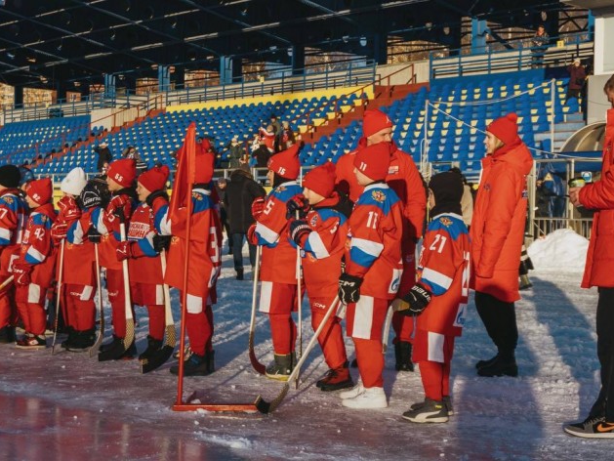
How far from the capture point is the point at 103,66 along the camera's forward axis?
1835 inches

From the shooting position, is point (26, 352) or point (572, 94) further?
point (572, 94)

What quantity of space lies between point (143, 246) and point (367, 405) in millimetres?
2619

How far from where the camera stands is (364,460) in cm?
484

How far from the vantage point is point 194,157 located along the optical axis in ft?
22.4

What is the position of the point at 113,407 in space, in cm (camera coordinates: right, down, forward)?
(-128, 117, 604)

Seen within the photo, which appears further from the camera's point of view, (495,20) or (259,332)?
(495,20)

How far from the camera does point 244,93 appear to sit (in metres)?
38.7

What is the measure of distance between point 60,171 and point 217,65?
11532 mm

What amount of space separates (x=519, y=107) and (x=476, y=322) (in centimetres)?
1758

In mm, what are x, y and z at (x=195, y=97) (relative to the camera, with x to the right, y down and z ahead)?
(-4921, -5892, 40493)

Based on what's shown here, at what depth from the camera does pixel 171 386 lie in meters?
6.82

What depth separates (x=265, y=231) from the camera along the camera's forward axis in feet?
22.8

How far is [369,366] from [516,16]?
97.7 feet

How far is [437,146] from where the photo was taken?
24.7 metres

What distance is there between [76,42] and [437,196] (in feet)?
138

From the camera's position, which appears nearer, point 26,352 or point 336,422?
point 336,422

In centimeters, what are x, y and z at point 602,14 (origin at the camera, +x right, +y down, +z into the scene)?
(788, -576, 2450)

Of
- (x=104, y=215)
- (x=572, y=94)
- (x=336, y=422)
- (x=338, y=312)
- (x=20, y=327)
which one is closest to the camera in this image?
(x=336, y=422)

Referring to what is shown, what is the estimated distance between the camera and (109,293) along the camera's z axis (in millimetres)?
8267

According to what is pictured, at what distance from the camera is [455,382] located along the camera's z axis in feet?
23.1

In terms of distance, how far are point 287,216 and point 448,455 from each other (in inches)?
99.7

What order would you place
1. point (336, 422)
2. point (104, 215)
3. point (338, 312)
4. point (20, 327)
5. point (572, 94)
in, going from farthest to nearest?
1. point (572, 94)
2. point (20, 327)
3. point (104, 215)
4. point (338, 312)
5. point (336, 422)
